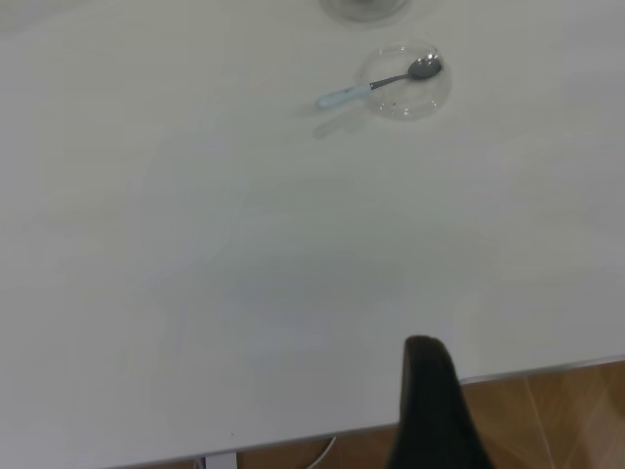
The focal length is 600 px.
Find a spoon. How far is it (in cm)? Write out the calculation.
Location: (426, 67)
Endpoints: (321, 109), (441, 61)
Apparent size = sqrt((441 - 321)^2 + (109 - 61)^2) = 129 px
Actual size: about 12.7 cm
Depth = focal length * actual size / apparent size = 600 * 12.7 / 129 = 59.1 cm
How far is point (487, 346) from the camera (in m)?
0.463
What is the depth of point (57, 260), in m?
0.512
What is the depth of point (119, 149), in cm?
56.1
